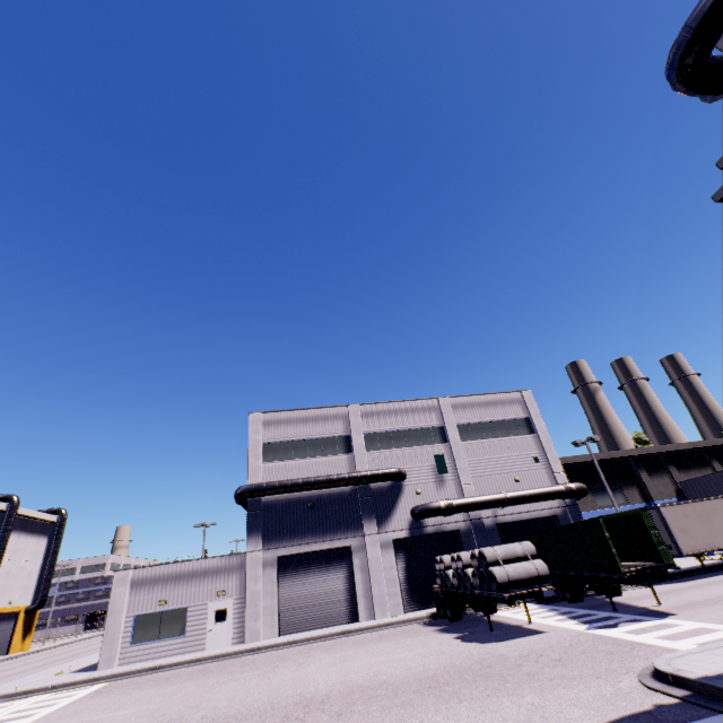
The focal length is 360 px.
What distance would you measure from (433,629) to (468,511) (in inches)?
364

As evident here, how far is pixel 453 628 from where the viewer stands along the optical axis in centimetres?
1770

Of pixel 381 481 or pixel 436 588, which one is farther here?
pixel 381 481

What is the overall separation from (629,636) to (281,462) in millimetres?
21699

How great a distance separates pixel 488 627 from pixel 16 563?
58778 millimetres

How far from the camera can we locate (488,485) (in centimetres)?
2847

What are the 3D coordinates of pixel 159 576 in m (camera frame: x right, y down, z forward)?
(-12.86, 13.73, 23.06)

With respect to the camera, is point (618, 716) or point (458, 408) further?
point (458, 408)

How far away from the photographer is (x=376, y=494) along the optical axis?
89.1 ft

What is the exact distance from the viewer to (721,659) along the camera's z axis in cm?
797

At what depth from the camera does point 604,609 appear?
1652 centimetres

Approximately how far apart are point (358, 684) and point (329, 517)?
14.8 meters

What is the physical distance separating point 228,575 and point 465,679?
18328 millimetres

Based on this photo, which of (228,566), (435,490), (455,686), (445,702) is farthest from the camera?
(435,490)

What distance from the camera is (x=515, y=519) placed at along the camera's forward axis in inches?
1078

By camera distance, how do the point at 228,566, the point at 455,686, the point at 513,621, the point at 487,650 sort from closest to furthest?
1. the point at 455,686
2. the point at 487,650
3. the point at 513,621
4. the point at 228,566

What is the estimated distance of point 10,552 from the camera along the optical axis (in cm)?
4488

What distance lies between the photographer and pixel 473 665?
37.1 ft

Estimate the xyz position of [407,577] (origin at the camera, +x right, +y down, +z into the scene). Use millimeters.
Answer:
(3144, 14867, 24844)

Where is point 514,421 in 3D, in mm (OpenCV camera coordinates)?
(13438, 5306, 31734)

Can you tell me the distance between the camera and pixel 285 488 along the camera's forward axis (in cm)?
2558

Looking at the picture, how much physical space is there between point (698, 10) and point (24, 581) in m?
74.3

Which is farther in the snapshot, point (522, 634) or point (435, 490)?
point (435, 490)
